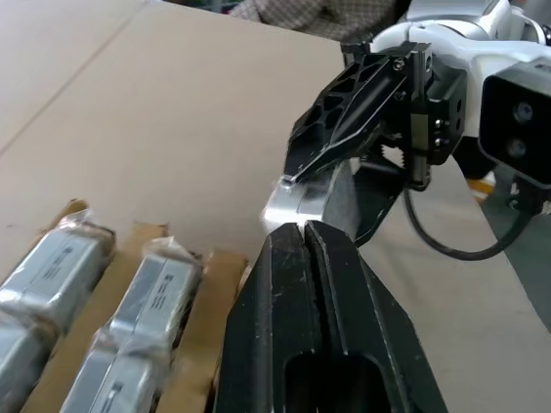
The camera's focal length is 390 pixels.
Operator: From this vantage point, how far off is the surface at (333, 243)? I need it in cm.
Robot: roughly 7.8cm
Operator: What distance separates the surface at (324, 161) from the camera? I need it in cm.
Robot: roughly 13.4cm
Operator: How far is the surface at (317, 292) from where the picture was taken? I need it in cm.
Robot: roughly 6.9cm
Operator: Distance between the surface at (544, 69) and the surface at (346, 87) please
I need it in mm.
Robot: roughly 76mm
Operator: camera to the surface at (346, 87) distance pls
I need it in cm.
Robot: roughly 15.9cm
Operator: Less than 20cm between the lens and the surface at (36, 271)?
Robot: yes
